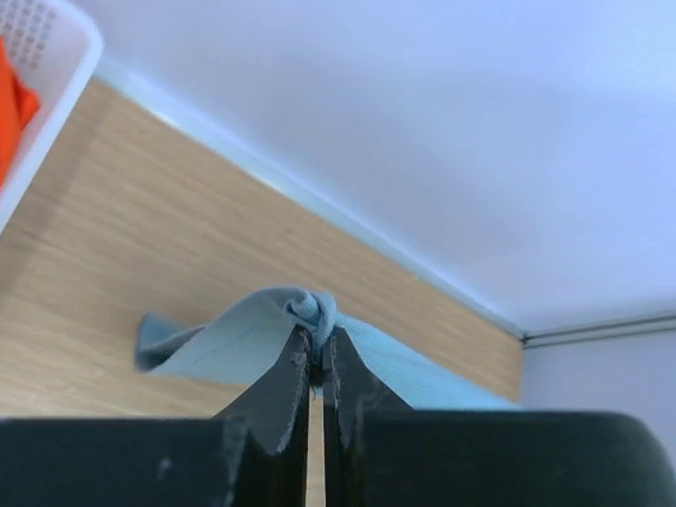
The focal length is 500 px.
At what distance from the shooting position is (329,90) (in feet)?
1.97

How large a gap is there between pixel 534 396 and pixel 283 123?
2.473ft

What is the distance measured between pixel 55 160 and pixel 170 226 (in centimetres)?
14.3

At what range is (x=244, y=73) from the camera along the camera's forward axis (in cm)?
60.3

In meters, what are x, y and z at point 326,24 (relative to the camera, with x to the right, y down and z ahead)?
(-0.012, -0.236, 0.527)

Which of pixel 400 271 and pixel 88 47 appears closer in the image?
pixel 88 47

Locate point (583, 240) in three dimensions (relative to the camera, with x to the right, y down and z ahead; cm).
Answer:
(36.9, -1.9, 75.7)

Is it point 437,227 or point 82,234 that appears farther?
point 437,227

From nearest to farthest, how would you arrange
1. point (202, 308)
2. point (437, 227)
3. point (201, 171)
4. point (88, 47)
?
point (88, 47) → point (202, 308) → point (201, 171) → point (437, 227)

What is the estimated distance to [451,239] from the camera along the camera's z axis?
2.701 ft

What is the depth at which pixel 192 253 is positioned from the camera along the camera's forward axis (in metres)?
0.63

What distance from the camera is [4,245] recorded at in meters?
0.50

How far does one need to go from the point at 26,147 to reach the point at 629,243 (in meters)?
0.77

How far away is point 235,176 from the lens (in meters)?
0.70

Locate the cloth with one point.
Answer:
(257, 332)

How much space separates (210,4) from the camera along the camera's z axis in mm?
531

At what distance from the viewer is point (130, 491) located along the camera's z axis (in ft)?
0.10

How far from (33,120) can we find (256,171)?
0.30 meters
